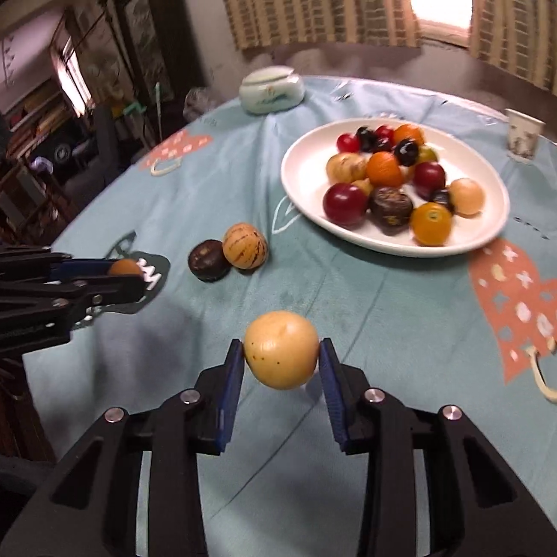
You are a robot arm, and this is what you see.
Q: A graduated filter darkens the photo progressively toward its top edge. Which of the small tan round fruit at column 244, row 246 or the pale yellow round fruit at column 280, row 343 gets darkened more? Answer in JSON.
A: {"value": "the small tan round fruit"}
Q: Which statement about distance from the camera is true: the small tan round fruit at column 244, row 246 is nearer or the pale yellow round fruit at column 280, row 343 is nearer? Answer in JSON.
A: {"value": "the pale yellow round fruit is nearer"}
